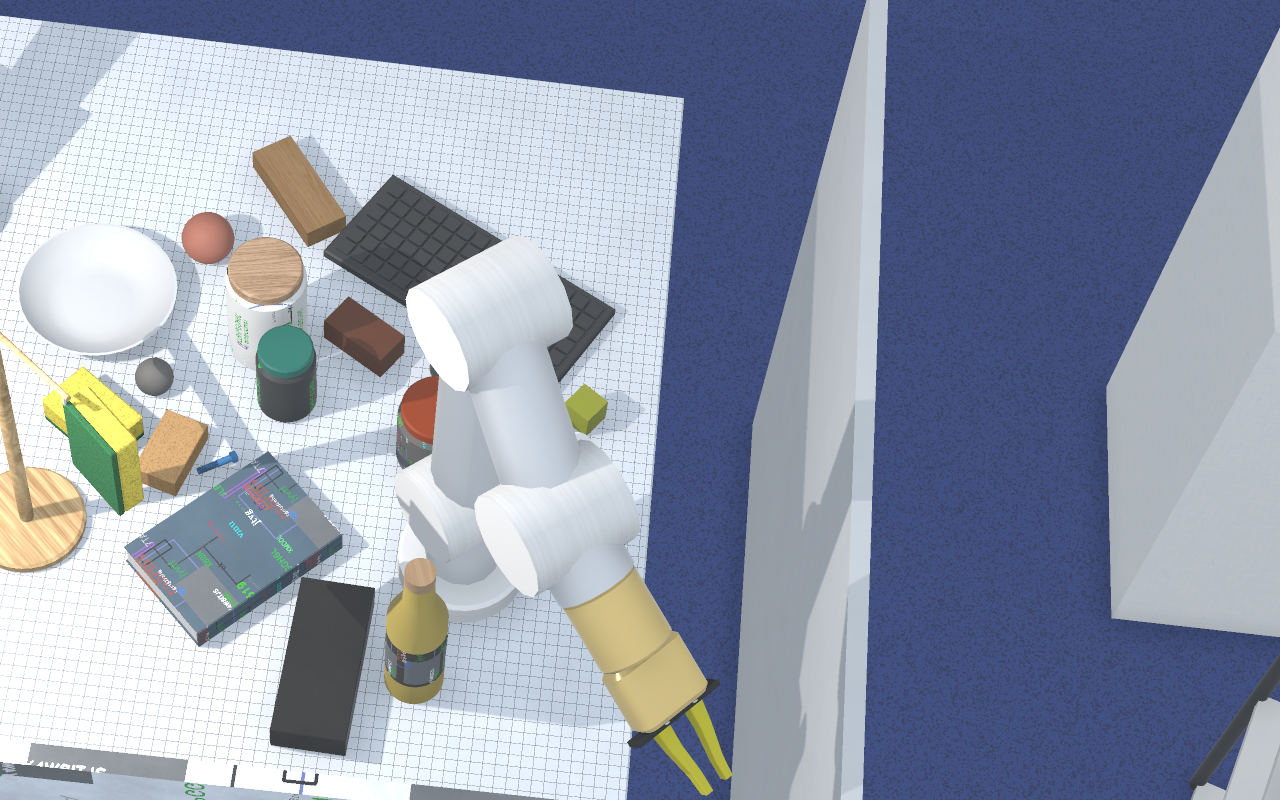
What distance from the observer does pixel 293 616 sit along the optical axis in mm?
2638

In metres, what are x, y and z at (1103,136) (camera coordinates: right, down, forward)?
(0.710, -0.404, 4.035)

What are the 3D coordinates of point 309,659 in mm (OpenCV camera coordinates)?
(-328, 258, 2615)

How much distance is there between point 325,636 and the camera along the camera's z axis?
103.53 inches

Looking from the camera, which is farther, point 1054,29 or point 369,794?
point 1054,29

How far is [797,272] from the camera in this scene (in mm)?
3328

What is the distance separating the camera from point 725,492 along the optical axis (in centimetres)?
364.6

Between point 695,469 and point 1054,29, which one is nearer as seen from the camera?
point 695,469

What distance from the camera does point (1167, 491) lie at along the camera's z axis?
11.072 feet

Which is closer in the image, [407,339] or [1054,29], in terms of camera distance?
[407,339]

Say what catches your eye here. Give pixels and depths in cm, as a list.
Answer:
- ball [207, 238]: 284.3 cm
- block [299, 191]: 291.5 cm

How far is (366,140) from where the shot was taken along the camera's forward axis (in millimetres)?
2994

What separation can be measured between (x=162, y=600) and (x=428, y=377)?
35.3cm

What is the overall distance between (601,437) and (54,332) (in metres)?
0.594

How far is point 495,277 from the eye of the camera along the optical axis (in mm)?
2263

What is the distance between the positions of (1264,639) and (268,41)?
169.9cm

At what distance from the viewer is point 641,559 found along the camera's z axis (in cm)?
275.2

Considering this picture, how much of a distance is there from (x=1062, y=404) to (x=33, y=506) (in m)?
1.636
